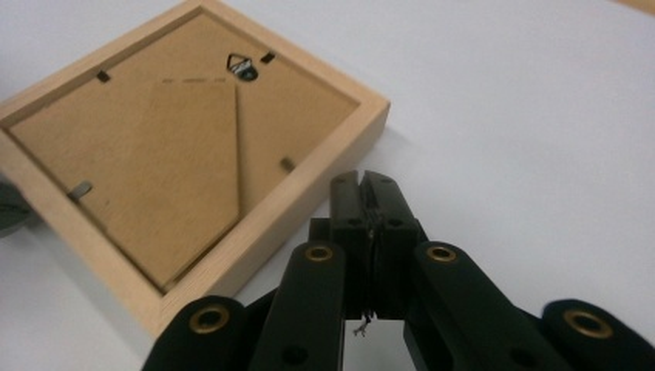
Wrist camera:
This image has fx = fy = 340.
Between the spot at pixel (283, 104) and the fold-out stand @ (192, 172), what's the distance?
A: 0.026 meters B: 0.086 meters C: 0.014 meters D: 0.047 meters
D
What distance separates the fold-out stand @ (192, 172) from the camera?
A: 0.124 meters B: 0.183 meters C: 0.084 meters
A
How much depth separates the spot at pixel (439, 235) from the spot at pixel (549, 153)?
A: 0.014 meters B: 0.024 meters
B
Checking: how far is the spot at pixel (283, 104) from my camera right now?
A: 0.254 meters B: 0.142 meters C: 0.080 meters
B
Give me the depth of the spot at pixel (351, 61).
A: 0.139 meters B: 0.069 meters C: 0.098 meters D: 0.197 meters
D
